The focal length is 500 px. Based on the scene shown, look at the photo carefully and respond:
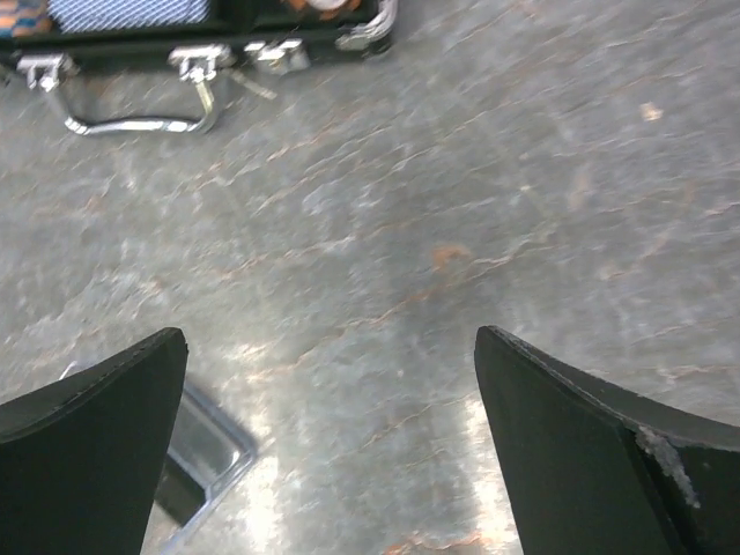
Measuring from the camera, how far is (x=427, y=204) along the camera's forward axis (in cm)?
27.4

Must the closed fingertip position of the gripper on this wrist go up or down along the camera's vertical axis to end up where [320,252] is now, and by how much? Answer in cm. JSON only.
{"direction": "up", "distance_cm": 3.2}

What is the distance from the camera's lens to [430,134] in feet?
0.902

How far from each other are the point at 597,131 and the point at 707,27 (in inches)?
2.86

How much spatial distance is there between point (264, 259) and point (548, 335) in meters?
0.159

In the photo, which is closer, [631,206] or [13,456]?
[13,456]

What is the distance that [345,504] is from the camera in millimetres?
272

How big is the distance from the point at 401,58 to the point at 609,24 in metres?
0.108

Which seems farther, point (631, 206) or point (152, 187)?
point (152, 187)

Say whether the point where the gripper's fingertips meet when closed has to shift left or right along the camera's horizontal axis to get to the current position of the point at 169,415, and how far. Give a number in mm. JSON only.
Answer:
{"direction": "left", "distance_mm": 42}

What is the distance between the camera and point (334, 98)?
0.926ft

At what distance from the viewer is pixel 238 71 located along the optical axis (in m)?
0.290

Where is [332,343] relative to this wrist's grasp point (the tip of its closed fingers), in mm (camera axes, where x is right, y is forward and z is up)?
(-9, 128, -19)

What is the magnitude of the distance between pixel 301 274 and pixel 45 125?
7.73 inches

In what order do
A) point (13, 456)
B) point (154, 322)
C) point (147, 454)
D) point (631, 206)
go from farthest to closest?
point (154, 322), point (631, 206), point (147, 454), point (13, 456)

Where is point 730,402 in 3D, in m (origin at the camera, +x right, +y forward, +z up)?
(0.174, 0.253, -0.061)

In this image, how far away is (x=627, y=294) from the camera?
26.0 cm

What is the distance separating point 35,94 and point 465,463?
346 millimetres

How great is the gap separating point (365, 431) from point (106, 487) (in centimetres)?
19.0

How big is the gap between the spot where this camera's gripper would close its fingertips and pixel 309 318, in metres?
0.132

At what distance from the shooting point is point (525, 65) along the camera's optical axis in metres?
0.271

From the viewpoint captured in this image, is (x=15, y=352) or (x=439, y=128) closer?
(x=439, y=128)

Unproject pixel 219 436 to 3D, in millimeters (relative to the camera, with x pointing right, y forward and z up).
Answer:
(-85, 274, -89)

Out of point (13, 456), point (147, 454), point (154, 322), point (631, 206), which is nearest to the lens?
point (13, 456)

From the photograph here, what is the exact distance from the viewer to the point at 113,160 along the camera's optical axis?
0.297 meters

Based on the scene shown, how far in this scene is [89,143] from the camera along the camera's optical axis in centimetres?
30.0

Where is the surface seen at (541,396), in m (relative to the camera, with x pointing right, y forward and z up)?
(0.035, 0.106, -0.025)
